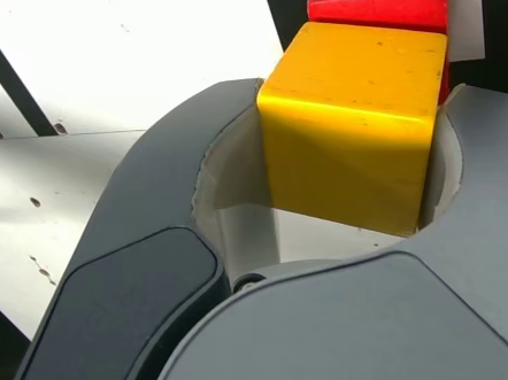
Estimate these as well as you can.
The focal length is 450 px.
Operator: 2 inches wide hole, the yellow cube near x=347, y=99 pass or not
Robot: Yep.
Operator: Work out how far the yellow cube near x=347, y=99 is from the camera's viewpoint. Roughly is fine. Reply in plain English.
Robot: The yellow cube near x=347, y=99 sits about 4 inches away.
